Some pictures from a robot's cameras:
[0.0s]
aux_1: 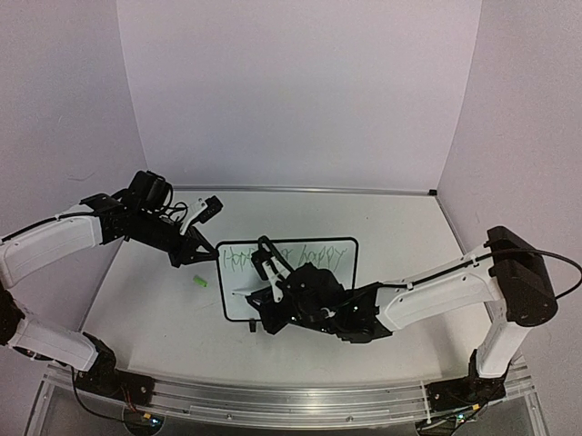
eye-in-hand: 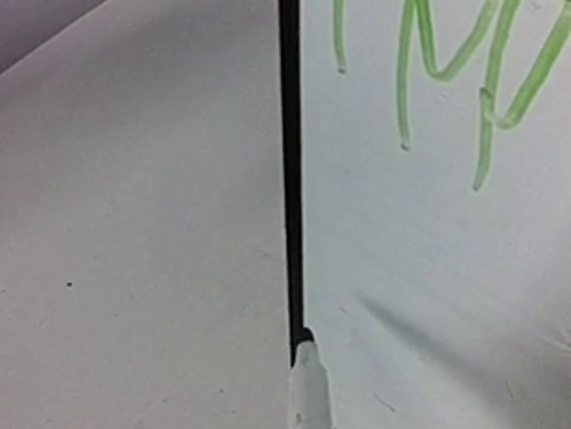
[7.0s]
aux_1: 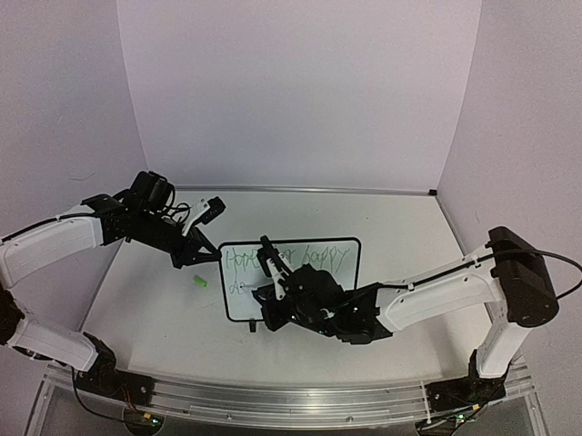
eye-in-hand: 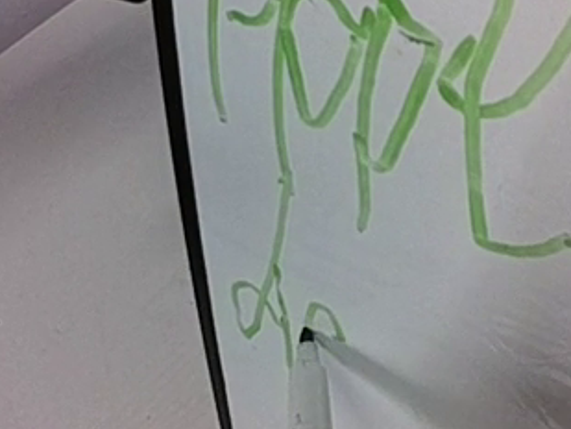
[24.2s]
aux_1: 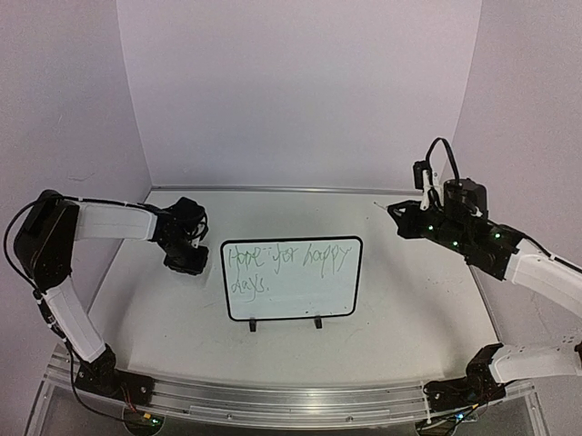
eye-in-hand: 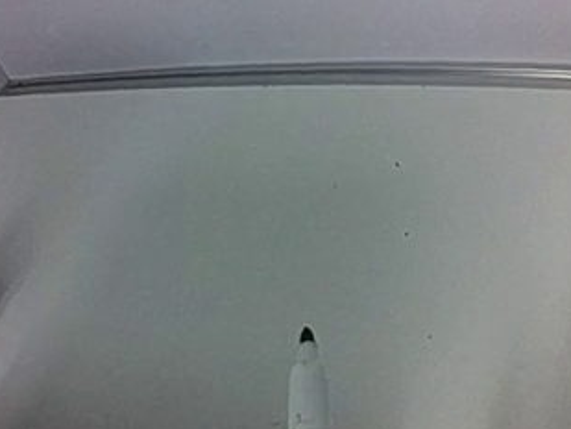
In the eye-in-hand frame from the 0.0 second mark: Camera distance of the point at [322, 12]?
4.9 inches
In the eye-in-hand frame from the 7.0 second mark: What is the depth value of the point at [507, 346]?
4.2 inches
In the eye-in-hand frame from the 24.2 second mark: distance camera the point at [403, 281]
17.0 inches
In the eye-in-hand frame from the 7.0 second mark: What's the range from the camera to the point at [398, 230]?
4.4 inches
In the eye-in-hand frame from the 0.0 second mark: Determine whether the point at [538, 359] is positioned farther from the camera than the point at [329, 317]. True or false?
false
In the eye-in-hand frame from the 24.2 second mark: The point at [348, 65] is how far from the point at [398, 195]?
7.9 inches
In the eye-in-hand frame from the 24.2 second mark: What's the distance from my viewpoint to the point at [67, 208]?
24.2 inches
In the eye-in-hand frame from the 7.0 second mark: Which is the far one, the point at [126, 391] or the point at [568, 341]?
the point at [126, 391]
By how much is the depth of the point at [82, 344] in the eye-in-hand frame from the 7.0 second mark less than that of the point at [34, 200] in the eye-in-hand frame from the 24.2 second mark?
13.6 inches
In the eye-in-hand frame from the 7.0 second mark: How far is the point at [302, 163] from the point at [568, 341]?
2.3 inches
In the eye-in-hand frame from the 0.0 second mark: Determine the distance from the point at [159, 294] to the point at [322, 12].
8.4 inches
